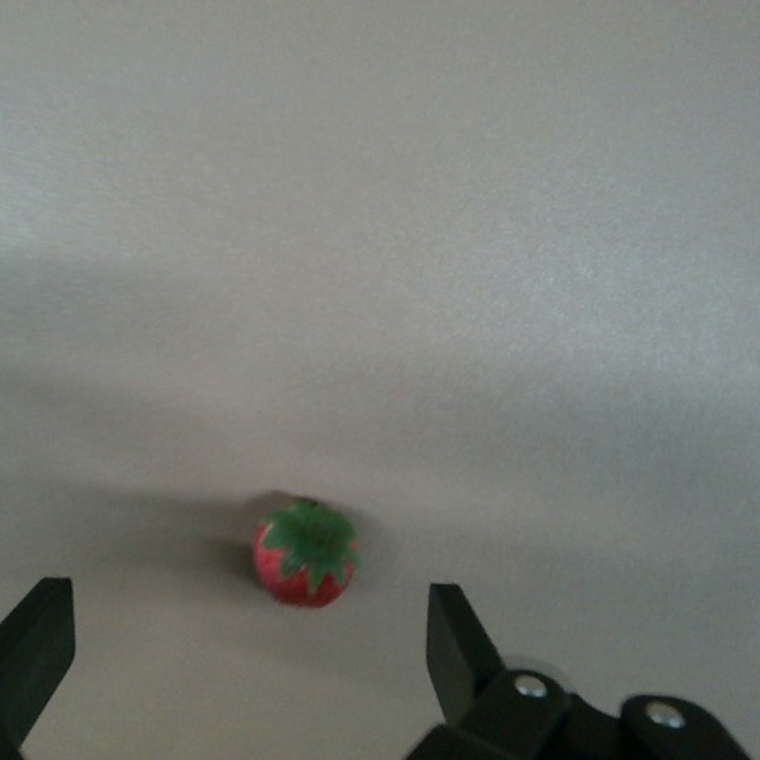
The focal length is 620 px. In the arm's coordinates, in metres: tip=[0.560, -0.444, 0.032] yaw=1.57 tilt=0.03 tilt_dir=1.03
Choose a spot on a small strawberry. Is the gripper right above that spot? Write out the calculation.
Small strawberry: at (304, 545)
Going straight down, the gripper lands at: (255, 565)
Gap right in the picture ≈ 0.016 m
Gap up in the picture ≈ 0.014 m
Picture right, in the arm's axes = (cos(yaw), sin(yaw)) = (cos(1.57), sin(1.57)) = (0.001, 1.000)
Picture up, in the arm's axes = (-sin(yaw), cos(yaw)) = (-1.000, 0.001)
Move = gap right · picture right + gap up · picture up = 0.016 · (0.001, 1.000) + 0.014 · (-1.000, 0.001) = (-0.014, 0.016) m
Goal = tip + move = (0.560, -0.444) + (-0.014, 0.016) = (0.546, -0.428) m
Length of the move = √((-0.014)² + 0.016²) = 0.021 m
Lined up (within 0.02 m)? 0.021 ≥ 0.02, so no
